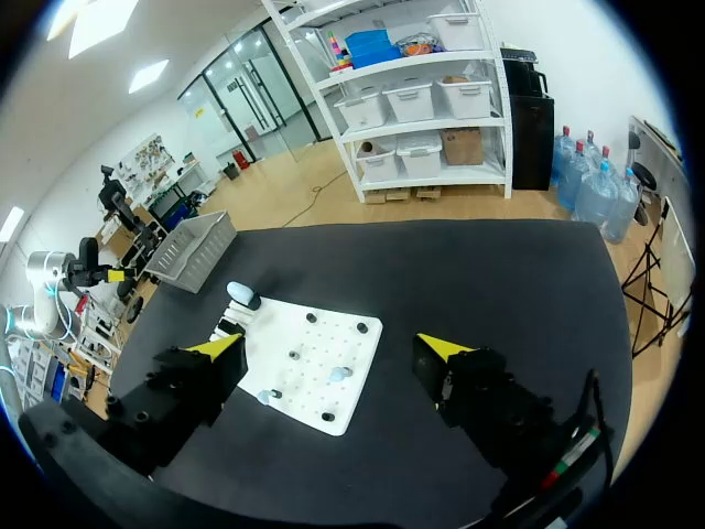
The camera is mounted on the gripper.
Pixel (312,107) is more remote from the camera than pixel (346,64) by 1.91 metres.
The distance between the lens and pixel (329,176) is 2.38 metres.
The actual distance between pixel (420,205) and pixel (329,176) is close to 1.16 metres.
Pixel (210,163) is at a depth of 4.13 metres.
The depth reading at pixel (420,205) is 1.56 metres.
